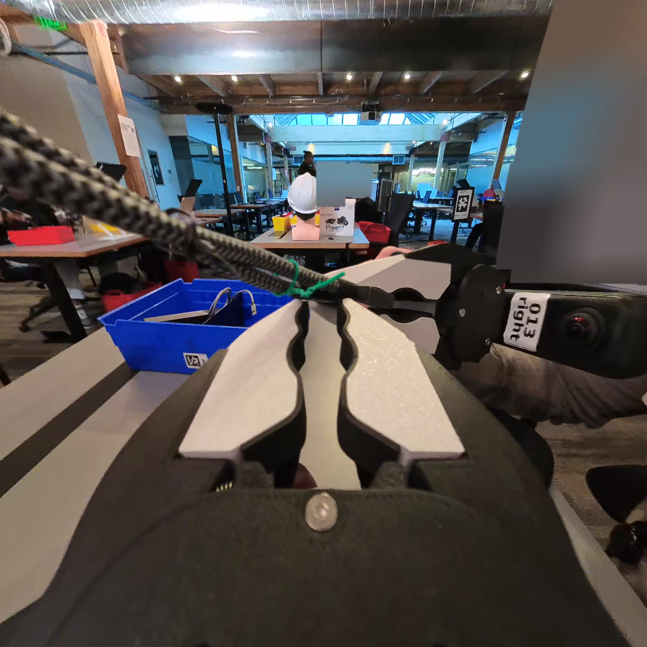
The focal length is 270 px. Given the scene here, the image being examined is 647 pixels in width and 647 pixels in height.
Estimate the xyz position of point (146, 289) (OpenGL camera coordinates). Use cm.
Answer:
(-168.0, 32.4, -257.0)

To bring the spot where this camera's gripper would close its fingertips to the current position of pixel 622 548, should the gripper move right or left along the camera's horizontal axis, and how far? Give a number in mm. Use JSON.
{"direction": "right", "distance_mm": 270}

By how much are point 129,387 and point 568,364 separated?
530mm

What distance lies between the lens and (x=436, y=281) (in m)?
0.180

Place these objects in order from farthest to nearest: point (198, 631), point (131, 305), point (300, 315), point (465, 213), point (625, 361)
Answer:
point (465, 213) → point (131, 305) → point (625, 361) → point (300, 315) → point (198, 631)

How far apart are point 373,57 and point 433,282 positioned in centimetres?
444.3

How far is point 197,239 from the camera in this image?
7.2 cm

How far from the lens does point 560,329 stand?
0.541 ft

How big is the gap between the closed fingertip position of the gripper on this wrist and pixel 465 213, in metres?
3.151

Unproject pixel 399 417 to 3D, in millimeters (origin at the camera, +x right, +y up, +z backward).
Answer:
(20, -24, -71)

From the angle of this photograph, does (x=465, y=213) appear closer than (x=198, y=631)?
No

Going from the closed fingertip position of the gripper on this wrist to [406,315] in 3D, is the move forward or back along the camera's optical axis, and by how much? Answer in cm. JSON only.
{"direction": "forward", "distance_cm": 4.1}

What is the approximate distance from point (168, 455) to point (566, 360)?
20.5 cm

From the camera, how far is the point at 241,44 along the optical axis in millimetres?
3270

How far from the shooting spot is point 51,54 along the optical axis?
169.28 inches

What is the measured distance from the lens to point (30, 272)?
2.193 metres

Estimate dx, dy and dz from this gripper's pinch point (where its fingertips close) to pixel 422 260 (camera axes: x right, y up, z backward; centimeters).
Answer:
(6.3, 3.0, -3.0)

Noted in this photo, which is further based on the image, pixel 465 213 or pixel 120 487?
pixel 465 213

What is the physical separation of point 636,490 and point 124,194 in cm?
53.2

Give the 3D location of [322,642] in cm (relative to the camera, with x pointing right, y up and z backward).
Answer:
(0.0, -4.3, -3.6)

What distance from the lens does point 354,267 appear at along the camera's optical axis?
0.159m

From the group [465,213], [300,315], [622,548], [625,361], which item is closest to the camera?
[300,315]

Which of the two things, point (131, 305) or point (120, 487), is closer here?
point (120, 487)

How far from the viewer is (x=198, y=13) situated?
2728 millimetres

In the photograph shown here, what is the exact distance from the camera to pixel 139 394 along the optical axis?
1.358 ft

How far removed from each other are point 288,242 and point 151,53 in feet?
12.648

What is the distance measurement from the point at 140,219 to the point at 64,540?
340mm
